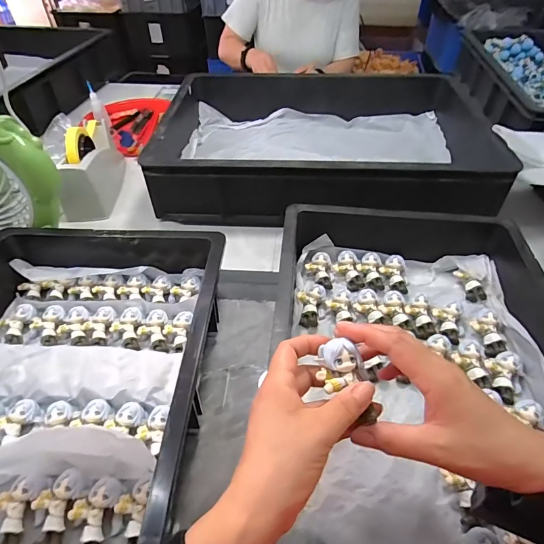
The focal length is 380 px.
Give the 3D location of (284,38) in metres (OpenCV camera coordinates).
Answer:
(0.037, -0.696, 1.133)

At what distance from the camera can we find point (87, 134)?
66.8 cm

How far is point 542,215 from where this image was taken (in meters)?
0.66

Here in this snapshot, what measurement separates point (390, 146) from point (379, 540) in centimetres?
72.2

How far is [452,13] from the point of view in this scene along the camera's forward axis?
1.54m

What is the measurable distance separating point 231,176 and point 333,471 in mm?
433

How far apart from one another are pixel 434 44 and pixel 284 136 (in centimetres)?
132.4

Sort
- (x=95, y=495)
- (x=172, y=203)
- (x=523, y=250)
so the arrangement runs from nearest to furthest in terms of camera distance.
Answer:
(x=95, y=495) → (x=523, y=250) → (x=172, y=203)

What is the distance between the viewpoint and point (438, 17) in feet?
5.37

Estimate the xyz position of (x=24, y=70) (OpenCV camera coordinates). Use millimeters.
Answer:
(-749, -609, 1149)

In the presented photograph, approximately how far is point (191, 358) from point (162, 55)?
220.6cm

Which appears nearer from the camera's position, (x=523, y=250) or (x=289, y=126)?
(x=523, y=250)

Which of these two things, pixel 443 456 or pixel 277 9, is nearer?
pixel 443 456

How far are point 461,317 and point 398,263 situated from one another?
110 mm

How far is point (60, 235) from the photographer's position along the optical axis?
20.10 inches

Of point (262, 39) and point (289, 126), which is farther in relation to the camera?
point (262, 39)

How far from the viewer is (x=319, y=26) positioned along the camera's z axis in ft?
3.63

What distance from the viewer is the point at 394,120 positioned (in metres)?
0.87

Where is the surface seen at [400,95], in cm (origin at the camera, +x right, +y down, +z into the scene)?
(27.8, -38.3, 82.1)

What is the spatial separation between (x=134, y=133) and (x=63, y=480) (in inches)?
28.86

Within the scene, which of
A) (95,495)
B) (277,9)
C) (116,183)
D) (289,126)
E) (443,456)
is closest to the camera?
(443,456)

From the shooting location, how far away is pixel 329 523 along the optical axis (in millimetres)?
335

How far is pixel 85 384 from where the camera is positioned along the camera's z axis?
1.315 feet
